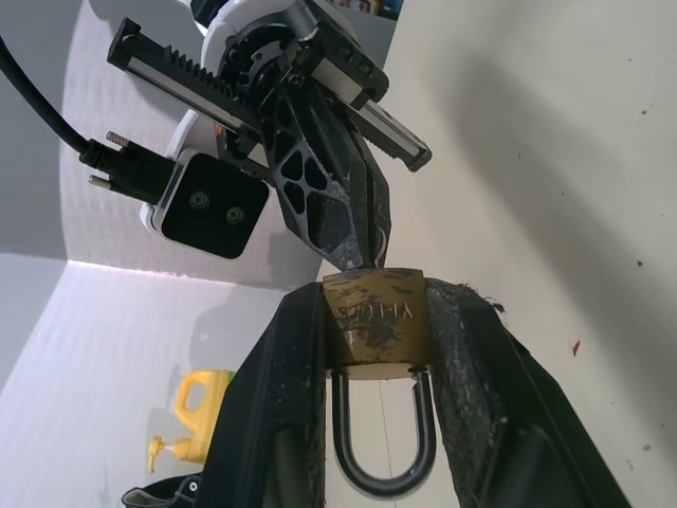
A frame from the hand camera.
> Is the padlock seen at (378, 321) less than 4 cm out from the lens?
no
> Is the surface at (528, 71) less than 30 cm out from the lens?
yes
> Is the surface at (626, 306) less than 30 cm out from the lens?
yes
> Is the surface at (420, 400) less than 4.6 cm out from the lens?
no
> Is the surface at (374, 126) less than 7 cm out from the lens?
no
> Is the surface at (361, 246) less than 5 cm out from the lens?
no
